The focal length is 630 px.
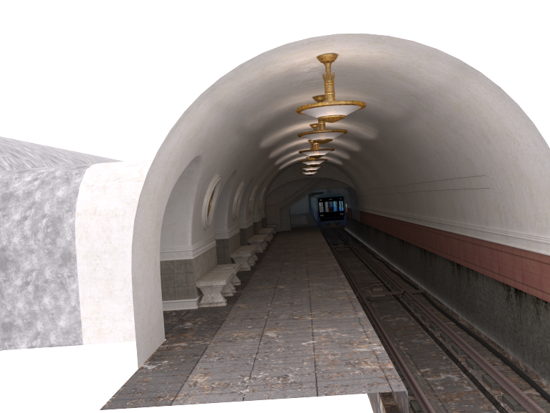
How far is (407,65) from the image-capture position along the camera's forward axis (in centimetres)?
905

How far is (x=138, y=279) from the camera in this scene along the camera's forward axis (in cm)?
835

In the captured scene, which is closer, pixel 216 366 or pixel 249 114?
pixel 216 366

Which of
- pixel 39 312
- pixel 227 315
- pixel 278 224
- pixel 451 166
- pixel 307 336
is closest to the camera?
pixel 307 336

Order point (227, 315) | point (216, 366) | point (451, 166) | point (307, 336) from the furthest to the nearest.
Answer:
point (451, 166), point (227, 315), point (307, 336), point (216, 366)

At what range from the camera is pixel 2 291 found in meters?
9.77

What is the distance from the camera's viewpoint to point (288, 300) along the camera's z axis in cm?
1252

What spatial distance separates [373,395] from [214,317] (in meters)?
3.68

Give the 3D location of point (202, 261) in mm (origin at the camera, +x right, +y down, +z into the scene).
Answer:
(-1542, 1168, 13566)

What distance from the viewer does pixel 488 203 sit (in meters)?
11.3

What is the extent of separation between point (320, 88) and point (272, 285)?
16.9 ft

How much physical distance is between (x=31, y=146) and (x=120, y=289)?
21.8 ft

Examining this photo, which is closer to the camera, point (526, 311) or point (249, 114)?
point (526, 311)

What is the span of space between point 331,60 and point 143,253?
3757 millimetres

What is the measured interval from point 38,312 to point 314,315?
4.42m

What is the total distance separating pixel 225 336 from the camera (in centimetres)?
962

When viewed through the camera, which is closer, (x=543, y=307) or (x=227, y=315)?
(x=543, y=307)

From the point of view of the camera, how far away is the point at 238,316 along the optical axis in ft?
36.8

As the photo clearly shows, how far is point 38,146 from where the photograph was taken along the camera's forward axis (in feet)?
50.6

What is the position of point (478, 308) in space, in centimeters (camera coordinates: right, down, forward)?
(420, 210, 1300)

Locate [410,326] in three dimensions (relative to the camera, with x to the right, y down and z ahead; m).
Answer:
(3.13, 2.77, 14.54)

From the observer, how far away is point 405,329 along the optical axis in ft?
46.9

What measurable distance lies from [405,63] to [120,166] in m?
4.86
